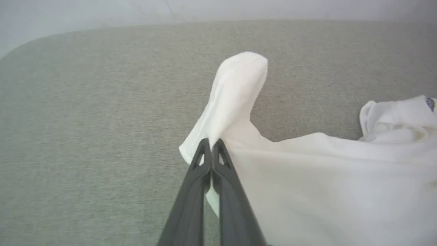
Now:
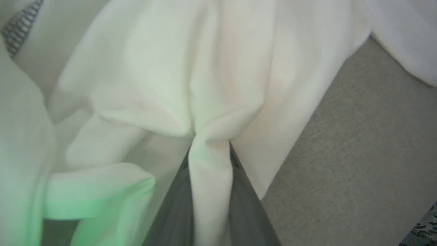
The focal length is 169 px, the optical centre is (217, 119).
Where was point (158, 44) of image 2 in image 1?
[388, 194]
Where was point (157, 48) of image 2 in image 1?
[387, 197]
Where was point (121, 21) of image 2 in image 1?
[368, 172]
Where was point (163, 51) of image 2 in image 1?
[391, 201]
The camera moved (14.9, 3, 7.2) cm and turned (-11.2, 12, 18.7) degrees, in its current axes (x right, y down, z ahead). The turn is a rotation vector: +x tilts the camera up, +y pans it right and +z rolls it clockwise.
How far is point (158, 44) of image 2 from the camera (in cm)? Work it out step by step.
In image 1: (388, 194)
Lens distortion: too large to triangulate
Estimated depth ≈ 9.0 cm
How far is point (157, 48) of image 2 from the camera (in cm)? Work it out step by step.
In image 1: (387, 197)
Lens distortion: too large to triangulate
Estimated depth ≈ 9.0 cm
